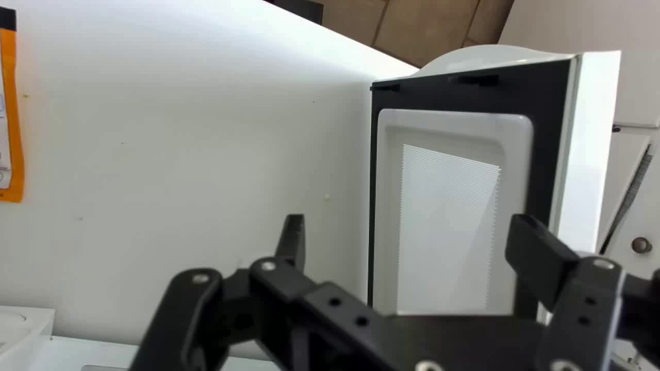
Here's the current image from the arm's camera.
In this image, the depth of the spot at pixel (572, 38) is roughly 41.0 inches.
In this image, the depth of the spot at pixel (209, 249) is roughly 18.7 inches.
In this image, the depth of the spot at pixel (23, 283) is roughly 16.7 inches.
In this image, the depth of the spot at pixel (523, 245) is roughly 5.8 inches.
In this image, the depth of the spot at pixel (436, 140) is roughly 13.4 inches.
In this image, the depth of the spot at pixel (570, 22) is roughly 41.7 inches.
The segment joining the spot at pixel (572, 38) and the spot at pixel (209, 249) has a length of 43.5 inches.
